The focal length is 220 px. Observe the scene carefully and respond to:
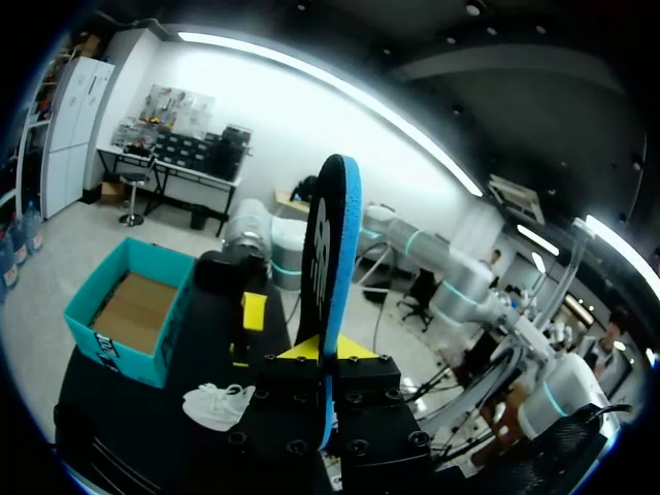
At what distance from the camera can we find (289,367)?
0.081 m

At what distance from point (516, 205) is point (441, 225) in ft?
5.749

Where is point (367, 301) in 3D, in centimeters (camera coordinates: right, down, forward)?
(50.4, 66.6, 292.3)

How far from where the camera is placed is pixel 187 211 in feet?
9.094

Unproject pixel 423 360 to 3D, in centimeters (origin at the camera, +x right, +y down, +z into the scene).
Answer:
(110.6, 128.5, 222.1)

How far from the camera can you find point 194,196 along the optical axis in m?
2.690

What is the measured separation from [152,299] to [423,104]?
12.506 ft

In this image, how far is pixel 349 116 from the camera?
2810 mm

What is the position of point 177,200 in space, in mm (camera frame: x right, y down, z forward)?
(-2306, -794, 2625)

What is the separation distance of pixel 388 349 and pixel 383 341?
11.0cm

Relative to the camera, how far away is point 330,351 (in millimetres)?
95

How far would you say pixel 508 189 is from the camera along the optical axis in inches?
94.31

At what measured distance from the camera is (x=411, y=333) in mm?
2676

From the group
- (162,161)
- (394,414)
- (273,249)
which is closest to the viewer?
(394,414)

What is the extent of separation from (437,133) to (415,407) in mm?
3706

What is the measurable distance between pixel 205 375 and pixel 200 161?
2553 mm

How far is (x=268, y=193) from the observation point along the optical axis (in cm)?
301.2

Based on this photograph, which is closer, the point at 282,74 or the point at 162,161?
the point at 162,161

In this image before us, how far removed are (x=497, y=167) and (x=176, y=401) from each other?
5282 mm

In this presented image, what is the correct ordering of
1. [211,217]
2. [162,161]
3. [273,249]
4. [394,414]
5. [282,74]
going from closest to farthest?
[394,414]
[273,249]
[162,161]
[282,74]
[211,217]

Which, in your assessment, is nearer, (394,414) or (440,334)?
(394,414)

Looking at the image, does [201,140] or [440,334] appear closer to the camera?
[201,140]

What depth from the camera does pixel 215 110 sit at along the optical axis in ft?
7.185
